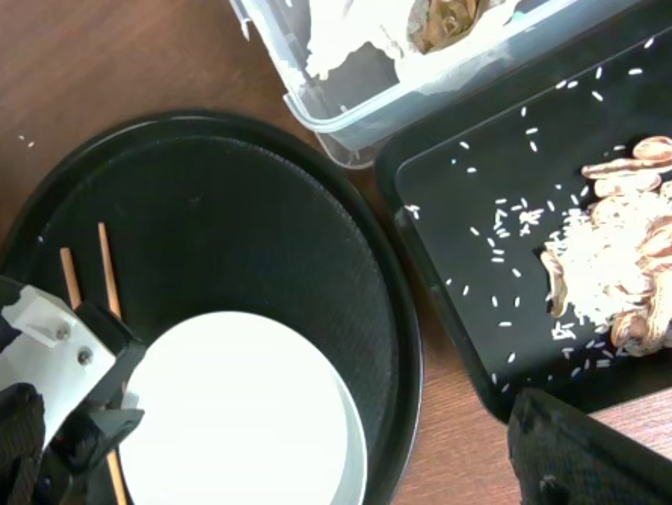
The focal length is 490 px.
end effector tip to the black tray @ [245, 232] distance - 27.7 cm
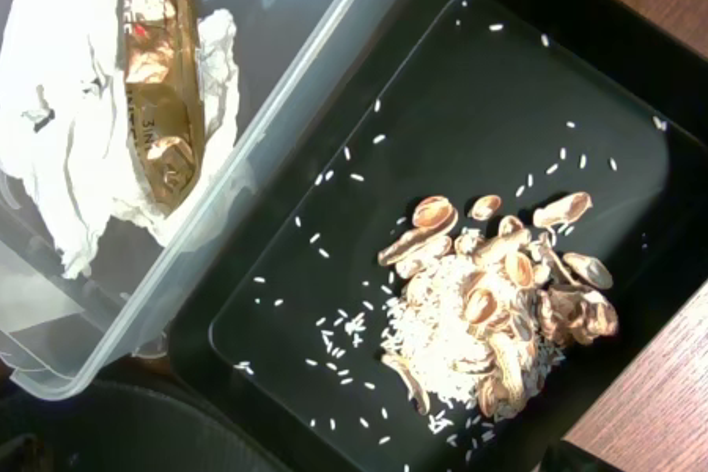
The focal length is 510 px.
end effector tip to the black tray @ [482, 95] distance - 24.3 cm
